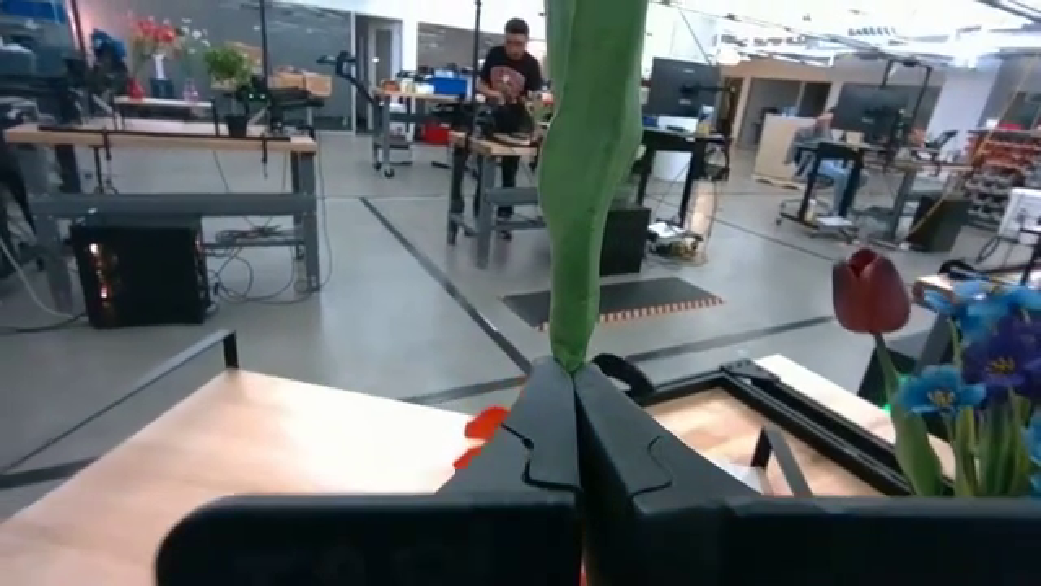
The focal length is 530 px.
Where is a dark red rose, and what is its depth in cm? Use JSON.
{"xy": [871, 293], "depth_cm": 28.0}
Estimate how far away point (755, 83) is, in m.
5.345
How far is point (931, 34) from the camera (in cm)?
466.6
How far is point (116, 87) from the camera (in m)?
2.623
